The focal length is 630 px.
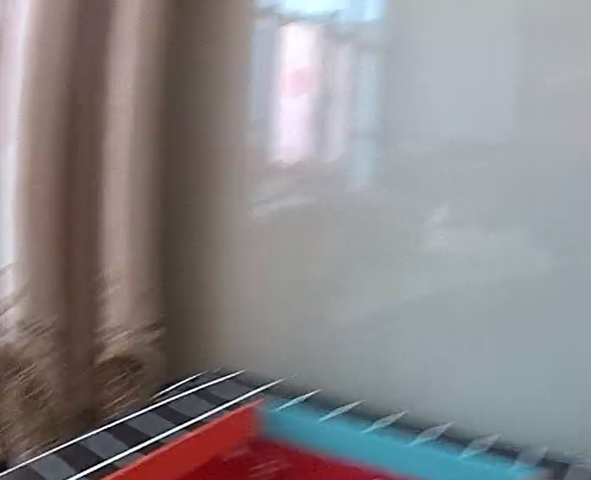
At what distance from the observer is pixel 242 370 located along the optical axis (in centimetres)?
62.4

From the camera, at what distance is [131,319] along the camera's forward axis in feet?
1.986

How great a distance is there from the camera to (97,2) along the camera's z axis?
0.576 metres

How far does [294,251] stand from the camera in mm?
581

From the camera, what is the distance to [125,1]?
56.4 cm

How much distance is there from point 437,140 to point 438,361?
0.182 meters

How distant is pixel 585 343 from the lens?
441 millimetres

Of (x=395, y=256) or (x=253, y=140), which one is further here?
(x=253, y=140)

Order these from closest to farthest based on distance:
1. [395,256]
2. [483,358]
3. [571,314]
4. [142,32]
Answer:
1. [571,314]
2. [483,358]
3. [395,256]
4. [142,32]

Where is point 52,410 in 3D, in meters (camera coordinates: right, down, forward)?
(-0.244, 0.156, 0.579)

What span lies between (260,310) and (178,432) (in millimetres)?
184

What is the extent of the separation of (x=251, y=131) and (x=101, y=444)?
31.8cm

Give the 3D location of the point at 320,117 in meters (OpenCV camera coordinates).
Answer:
(0.020, -0.110, 0.559)

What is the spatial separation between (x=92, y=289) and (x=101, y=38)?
0.246 metres

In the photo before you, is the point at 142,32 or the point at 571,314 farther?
the point at 142,32

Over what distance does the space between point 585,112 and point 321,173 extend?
0.231 meters

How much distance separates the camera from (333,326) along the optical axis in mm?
564

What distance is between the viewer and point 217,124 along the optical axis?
62.3cm

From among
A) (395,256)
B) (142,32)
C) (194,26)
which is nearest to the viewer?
(395,256)

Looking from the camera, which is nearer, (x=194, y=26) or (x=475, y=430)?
(x=475, y=430)

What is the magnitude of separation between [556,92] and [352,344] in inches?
10.83

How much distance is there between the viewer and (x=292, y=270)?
0.583 meters

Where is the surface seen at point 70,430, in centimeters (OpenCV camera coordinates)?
(-23.4, 18.1, 59.7)
